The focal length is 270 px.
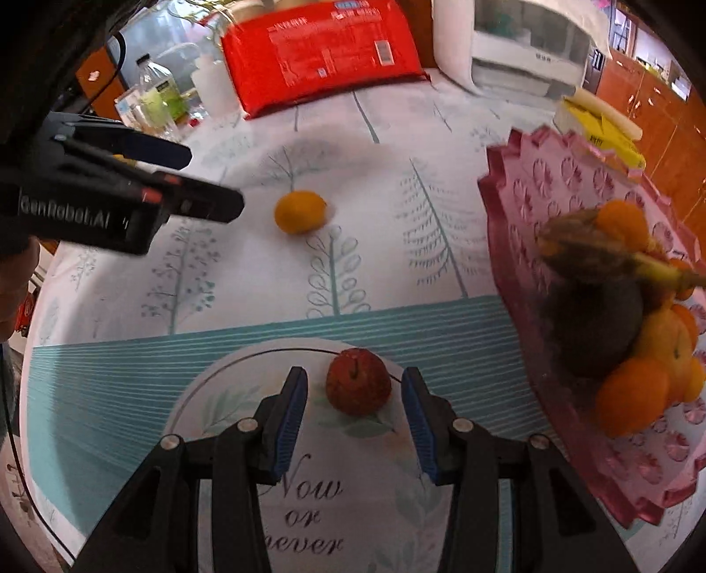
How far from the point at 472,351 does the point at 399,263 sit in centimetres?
7.2

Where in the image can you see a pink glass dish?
[507, 185]

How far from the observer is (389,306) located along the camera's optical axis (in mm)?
160

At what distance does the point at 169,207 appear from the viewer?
0.08m

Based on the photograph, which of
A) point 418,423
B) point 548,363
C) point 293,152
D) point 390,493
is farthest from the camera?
point 293,152

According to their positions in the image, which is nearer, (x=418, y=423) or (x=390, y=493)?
(x=418, y=423)

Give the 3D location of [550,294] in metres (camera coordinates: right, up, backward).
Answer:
(0.114, 0.005, -0.126)

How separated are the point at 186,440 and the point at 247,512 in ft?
0.42

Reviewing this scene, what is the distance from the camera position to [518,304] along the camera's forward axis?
8.0 cm

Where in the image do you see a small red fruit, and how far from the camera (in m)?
(358, 381), 0.116 m

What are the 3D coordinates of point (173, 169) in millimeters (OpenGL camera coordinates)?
(-125, 93, -139)

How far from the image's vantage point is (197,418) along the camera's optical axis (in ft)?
0.46

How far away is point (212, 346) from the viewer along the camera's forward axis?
0.16 m

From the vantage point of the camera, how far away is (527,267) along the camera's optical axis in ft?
0.39

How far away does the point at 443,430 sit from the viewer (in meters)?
0.08

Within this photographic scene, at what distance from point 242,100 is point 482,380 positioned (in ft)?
1.39

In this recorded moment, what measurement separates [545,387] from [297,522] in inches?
5.39

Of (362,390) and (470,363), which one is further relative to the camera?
(470,363)

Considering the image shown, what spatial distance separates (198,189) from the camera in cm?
9.3
